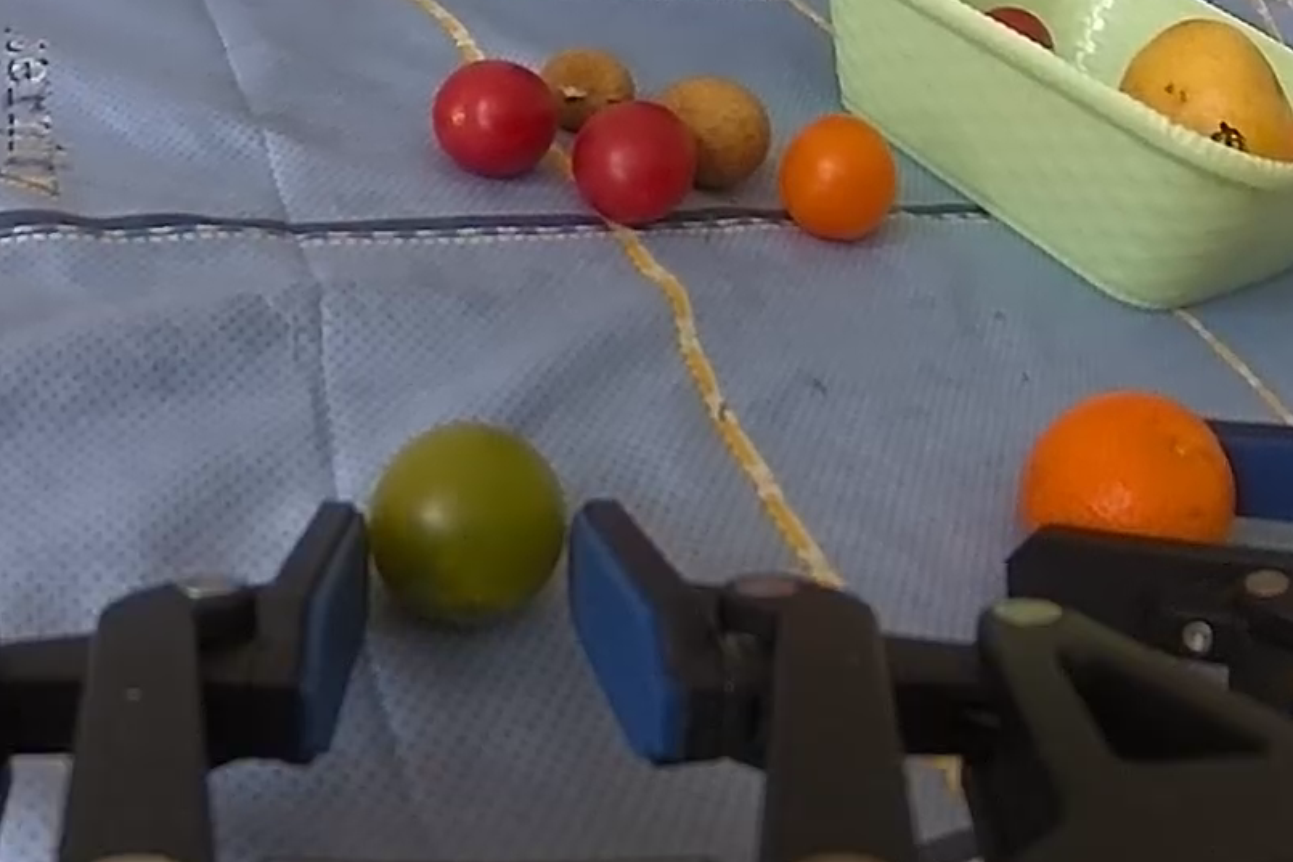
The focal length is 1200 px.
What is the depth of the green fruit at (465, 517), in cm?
16.0
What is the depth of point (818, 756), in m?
0.07
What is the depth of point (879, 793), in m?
0.07
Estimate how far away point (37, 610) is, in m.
0.15
